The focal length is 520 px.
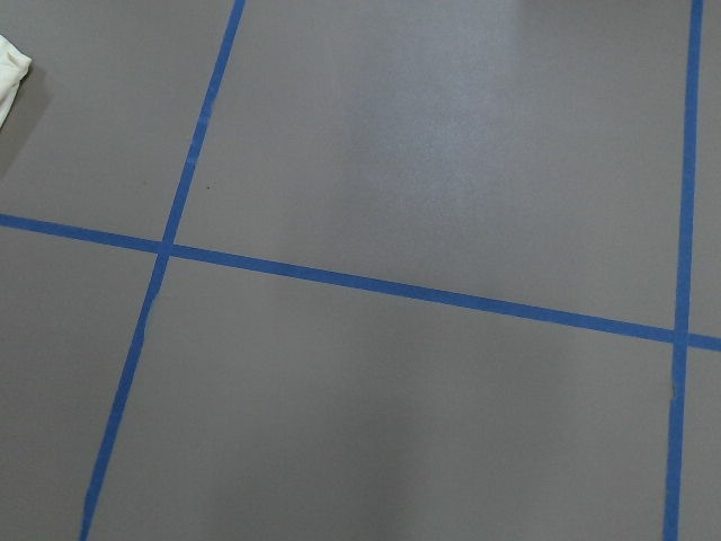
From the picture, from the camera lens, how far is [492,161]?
42.5 centimetres

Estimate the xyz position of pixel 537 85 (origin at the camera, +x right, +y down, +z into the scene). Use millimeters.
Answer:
(148, -155, 439)

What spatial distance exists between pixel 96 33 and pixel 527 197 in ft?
1.346

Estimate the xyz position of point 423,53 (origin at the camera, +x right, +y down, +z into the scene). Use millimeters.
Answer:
(53, -187, 452)

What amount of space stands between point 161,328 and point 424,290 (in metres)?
0.205

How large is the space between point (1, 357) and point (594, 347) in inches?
17.80

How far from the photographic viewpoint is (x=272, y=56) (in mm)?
458

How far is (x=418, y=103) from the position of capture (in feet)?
1.445

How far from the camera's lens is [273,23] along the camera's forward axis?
466mm

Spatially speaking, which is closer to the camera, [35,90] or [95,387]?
[95,387]

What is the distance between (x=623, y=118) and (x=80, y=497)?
1.679ft

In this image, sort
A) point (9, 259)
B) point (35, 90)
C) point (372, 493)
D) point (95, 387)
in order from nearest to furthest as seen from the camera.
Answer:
point (372, 493) < point (95, 387) < point (9, 259) < point (35, 90)

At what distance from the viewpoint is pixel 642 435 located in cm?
36.8

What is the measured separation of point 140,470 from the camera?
378 millimetres

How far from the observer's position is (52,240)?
425 mm

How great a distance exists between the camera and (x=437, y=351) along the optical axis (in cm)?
38.9

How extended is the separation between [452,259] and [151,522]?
11.46 inches

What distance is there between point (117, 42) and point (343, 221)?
269 mm

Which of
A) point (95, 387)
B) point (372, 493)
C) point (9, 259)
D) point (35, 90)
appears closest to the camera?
point (372, 493)

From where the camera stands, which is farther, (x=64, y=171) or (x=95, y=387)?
(x=64, y=171)

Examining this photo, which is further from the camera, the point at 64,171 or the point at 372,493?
the point at 64,171

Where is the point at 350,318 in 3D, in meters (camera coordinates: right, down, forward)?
(-0.008, 0.038, 0.398)

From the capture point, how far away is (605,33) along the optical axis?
0.449m
